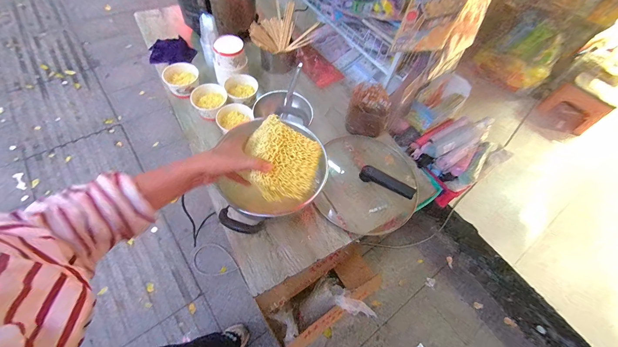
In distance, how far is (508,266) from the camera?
4.511 feet

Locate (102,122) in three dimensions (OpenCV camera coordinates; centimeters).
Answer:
(-137.2, -33.9, 173.9)

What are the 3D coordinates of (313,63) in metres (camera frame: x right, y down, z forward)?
(0.016, -0.424, 1.008)

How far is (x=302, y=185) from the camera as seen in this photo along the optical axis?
1.461ft

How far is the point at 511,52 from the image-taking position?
1884 mm

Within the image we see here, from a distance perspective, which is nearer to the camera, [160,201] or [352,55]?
[160,201]

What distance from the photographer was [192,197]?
1434 mm

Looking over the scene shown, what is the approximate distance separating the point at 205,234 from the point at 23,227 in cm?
125.0

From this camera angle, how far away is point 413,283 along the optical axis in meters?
1.38

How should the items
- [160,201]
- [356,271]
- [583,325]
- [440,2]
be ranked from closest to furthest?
[160,201]
[440,2]
[356,271]
[583,325]

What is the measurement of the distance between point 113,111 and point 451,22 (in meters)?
2.01

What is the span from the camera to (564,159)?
71.51 inches

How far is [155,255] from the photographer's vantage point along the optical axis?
1.36 m

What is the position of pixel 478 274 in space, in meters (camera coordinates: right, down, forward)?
(0.936, 0.558, 1.452)

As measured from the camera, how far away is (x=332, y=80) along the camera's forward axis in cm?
98.5

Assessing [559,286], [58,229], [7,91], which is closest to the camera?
[58,229]

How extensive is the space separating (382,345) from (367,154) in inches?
38.78

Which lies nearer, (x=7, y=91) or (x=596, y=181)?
(x=596, y=181)

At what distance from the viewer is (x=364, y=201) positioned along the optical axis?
0.75 m

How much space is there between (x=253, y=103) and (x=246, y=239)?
0.44 m

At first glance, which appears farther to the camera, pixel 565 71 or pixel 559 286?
pixel 565 71

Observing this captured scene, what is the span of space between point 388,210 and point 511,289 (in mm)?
1168

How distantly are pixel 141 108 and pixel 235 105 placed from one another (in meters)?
1.40
